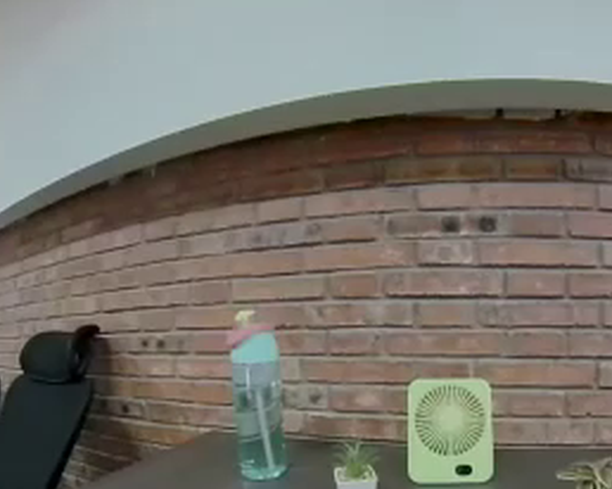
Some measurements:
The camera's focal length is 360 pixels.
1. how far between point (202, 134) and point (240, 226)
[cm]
22.5 cm
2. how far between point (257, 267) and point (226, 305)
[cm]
11.9 cm
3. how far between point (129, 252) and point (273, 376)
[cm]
68.8 cm
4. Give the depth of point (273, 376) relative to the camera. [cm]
57.0 cm
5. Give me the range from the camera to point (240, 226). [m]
0.895 m
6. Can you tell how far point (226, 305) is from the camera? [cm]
87.3 cm
